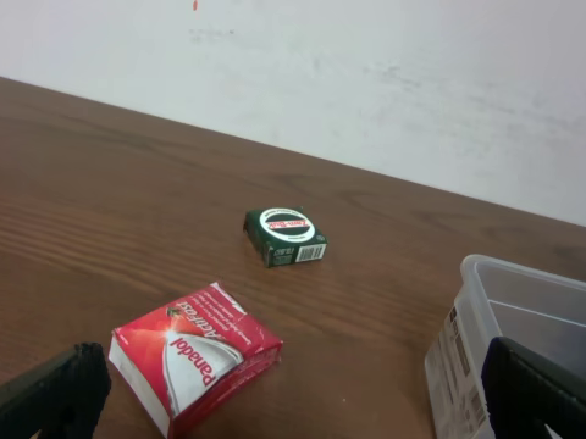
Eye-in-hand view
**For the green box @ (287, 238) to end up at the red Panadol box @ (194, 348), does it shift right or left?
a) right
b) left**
b)

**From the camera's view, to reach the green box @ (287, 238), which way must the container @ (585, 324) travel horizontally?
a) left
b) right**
a)

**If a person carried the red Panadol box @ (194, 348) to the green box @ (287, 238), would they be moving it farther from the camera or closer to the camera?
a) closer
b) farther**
b)

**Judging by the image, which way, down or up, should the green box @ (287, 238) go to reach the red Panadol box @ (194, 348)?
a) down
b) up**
a)

